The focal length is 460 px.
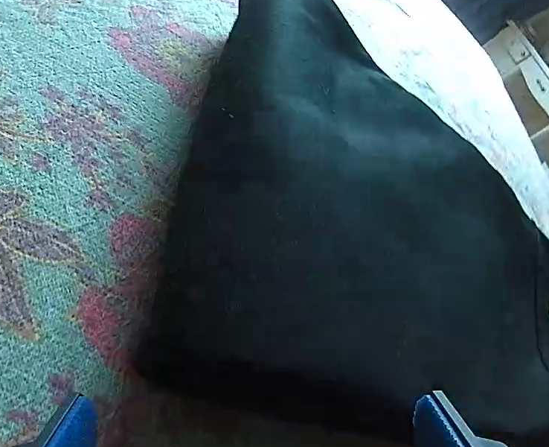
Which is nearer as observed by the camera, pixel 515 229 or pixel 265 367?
pixel 265 367

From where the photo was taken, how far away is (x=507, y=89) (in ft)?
8.70

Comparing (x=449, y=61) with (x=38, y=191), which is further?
(x=449, y=61)

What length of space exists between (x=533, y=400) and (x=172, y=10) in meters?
0.30

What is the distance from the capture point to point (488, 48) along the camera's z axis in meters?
2.99

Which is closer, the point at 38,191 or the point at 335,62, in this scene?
the point at 38,191

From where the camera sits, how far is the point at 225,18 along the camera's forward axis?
0.28 m

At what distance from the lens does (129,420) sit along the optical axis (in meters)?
0.12

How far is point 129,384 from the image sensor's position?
12.3 cm

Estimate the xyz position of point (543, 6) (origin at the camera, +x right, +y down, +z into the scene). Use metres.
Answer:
(2.046, -1.714, 2.763)

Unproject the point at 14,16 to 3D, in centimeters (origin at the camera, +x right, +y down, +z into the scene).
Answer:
(-11.1, -9.4, 16.2)

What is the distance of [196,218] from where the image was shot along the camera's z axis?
138 millimetres

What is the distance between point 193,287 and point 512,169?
30.23 inches

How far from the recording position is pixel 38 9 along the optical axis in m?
0.17

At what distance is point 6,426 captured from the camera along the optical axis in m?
0.09

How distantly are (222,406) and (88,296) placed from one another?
0.06 meters

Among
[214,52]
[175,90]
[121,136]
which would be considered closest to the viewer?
[121,136]

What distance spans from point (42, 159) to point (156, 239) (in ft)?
0.16

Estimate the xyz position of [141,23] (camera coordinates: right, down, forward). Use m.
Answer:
(-0.067, -0.106, 0.215)

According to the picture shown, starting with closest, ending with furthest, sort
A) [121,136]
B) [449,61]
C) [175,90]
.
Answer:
[121,136], [175,90], [449,61]

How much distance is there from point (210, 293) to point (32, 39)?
136 mm

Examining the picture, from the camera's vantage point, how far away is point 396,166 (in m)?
0.21

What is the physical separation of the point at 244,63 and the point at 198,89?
0.138 ft
